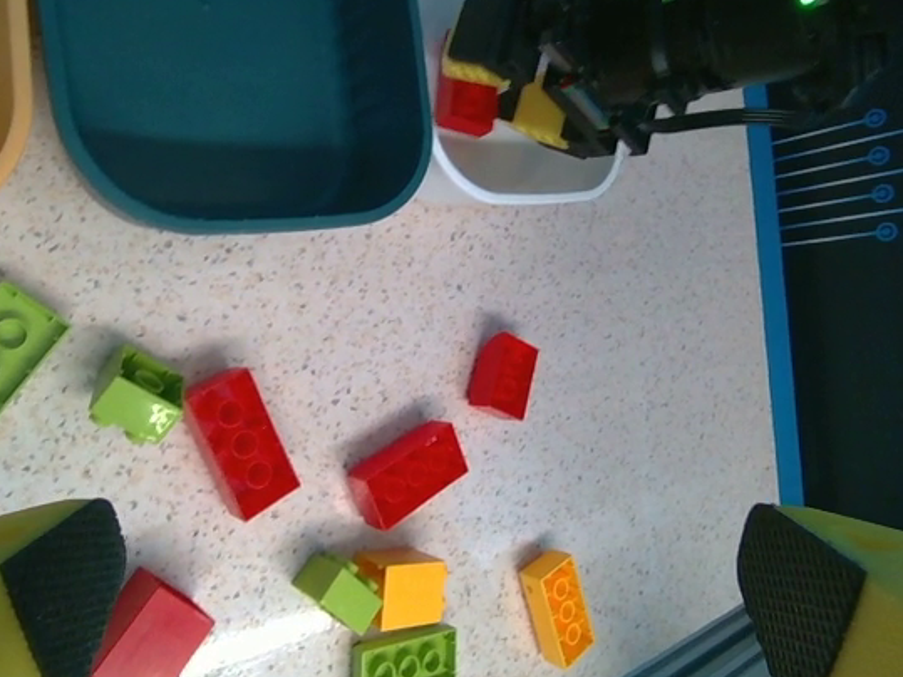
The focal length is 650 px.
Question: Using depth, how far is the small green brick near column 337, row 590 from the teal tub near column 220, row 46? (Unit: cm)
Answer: In the real scene, the small green brick near column 337, row 590 and the teal tub near column 220, row 46 are separated by 27.3 cm, point to point.

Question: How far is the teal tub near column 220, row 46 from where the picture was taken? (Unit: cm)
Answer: The teal tub near column 220, row 46 sits 32.5 cm from the camera.

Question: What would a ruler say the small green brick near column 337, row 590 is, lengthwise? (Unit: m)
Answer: Physically, the small green brick near column 337, row 590 is about 0.043 m in length.

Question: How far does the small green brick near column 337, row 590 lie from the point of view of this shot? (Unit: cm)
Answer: The small green brick near column 337, row 590 is at a depth of 31.0 cm.

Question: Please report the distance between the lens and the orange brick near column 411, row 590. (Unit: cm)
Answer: The orange brick near column 411, row 590 has a depth from the camera of 33.5 cm.

